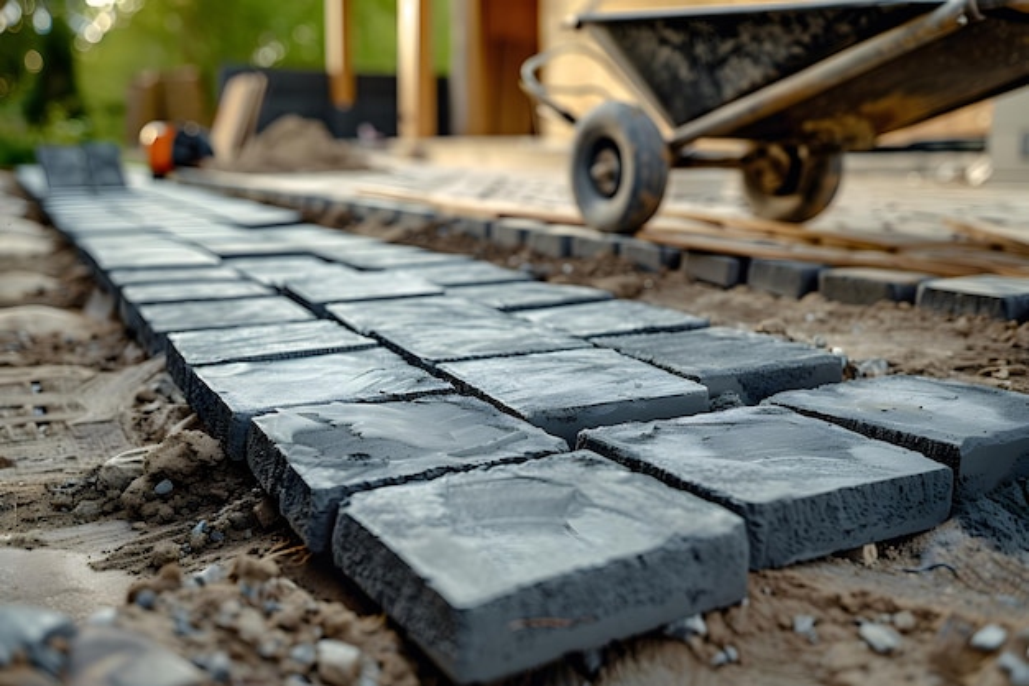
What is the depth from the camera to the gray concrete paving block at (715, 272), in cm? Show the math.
Edge pixels: (682, 266), (746, 274)
Real size parallel to the image plane ≈ 24.7 cm
Size in the image = √((746 − 682)² + (274 − 266)²) = 64 px
Focal length ≈ 1010 px
Distance = focal length × real size ÷ size in the image = 1010 × 24.7 ÷ 64 = 389.8 cm
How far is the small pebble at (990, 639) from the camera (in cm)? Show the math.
Edge pixels: (970, 638), (1007, 638)
Real size parallel to the image plane ≈ 4.8 cm
Size in the image = 1007 − 970 = 37 px
Distance = focal length × real size ÷ size in the image = 1010 × 4.8 ÷ 37 = 131.0 cm
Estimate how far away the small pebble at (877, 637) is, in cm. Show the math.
Edge pixels: (862, 622), (896, 650)
Real size parallel to the image plane ≈ 5.9 cm
Size in the image = √((896 − 862)² + (650 − 622)²) = 44 px
Distance = focal length × real size ÷ size in the image = 1010 × 5.9 ÷ 44 = 135.4 cm
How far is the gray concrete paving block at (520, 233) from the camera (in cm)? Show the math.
Edge pixels: (492, 222), (544, 227)
Real size parallel to the image plane ≈ 25.5 cm
Size in the image = √((544 − 492)² + (227 − 222)²) = 52 px
Distance = focal length × real size ÷ size in the image = 1010 × 25.5 ÷ 52 = 495.3 cm
